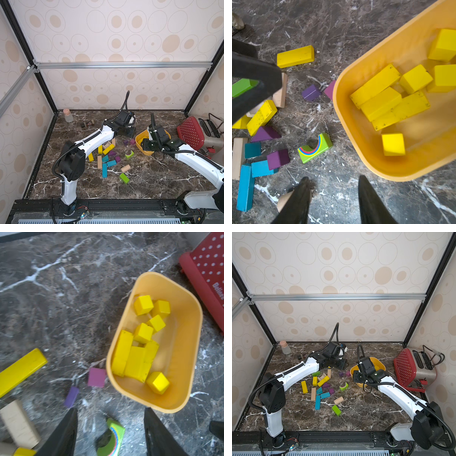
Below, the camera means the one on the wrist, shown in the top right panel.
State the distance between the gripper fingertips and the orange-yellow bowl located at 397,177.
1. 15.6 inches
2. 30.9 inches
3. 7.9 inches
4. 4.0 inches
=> 4
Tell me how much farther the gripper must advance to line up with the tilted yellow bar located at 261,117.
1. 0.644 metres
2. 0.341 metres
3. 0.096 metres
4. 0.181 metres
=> 4
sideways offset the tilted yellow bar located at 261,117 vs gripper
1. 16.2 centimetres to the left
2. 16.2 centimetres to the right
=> 1
